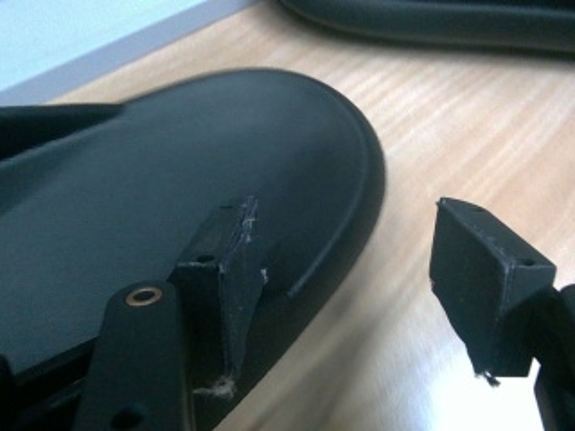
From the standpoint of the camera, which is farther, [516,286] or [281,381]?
[281,381]

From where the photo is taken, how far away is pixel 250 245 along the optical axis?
0.090 meters

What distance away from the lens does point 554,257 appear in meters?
0.137

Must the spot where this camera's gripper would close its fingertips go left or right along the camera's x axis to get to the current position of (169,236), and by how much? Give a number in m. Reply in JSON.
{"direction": "left", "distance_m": 0.055}

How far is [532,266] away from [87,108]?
0.527ft

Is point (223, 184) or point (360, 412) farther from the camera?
point (223, 184)

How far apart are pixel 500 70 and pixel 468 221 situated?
141 mm

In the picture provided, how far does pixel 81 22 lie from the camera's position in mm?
181

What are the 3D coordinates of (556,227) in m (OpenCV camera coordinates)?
(0.103, 0.004, 0.143)

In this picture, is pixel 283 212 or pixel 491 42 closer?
pixel 283 212

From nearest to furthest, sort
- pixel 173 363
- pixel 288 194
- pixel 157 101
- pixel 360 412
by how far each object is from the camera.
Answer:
1. pixel 173 363
2. pixel 360 412
3. pixel 288 194
4. pixel 157 101

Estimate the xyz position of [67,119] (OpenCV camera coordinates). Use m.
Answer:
(-0.083, -0.036, 0.151)

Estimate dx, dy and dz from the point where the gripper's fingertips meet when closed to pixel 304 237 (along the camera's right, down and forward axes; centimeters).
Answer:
(-1.1, -0.1, 0.6)

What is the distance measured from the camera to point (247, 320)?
8.7 cm

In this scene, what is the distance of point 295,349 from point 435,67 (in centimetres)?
14.8

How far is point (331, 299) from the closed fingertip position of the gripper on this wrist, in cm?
2.4

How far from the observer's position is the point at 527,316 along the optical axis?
0.070m

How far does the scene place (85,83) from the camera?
173mm

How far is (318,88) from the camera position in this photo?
169mm

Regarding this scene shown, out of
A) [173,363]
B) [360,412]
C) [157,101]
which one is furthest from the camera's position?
[157,101]

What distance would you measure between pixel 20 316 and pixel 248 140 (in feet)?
0.306

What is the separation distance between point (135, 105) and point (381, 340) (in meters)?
0.134

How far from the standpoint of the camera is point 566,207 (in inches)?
5.79

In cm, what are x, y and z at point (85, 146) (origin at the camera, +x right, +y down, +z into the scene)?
(-7.6, -2.6, 15.2)

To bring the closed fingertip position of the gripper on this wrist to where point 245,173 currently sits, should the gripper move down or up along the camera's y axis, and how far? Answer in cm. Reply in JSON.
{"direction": "up", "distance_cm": 2.3}

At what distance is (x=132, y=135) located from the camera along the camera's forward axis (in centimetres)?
15.8
